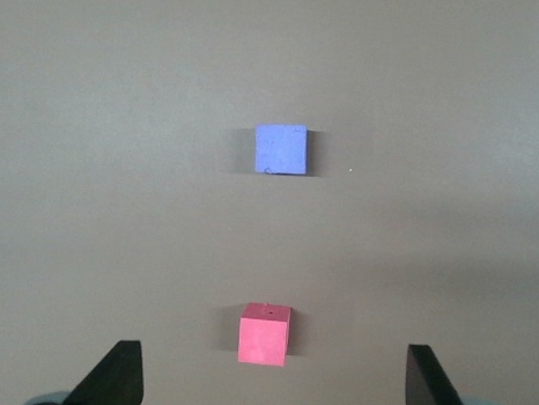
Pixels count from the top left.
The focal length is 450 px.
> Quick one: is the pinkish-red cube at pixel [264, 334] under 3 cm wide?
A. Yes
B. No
B
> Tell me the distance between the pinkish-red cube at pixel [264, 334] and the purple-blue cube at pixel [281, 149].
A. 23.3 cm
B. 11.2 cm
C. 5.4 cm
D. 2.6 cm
A
